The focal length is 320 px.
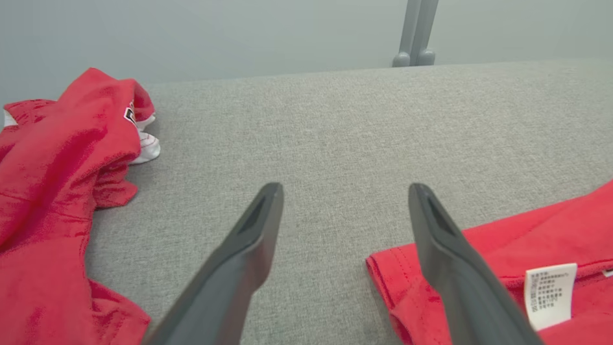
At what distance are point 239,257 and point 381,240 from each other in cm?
13.8

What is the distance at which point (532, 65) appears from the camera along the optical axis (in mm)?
393

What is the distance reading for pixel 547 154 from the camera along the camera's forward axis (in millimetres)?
247

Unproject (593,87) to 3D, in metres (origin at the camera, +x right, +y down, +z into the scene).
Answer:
(0.340, -0.102, 0.337)

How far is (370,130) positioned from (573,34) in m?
0.808

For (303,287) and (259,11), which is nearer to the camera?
(303,287)

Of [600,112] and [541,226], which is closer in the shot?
[541,226]

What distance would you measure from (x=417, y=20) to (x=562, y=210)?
576 millimetres

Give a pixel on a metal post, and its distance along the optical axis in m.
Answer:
(417, 10), 0.629 m

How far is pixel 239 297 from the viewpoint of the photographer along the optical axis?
0.239ft

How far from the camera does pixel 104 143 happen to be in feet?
0.690

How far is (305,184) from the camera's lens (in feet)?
0.763

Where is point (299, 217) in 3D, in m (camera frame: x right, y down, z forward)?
(-0.004, 0.030, 0.212)

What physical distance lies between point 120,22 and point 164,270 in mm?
555

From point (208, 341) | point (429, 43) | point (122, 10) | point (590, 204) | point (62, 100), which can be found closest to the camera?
point (208, 341)

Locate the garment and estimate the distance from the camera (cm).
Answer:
[603,317], 14.2 cm

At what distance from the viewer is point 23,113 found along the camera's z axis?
0.291 m

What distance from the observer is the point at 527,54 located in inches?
29.13

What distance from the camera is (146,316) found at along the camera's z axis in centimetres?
16.7
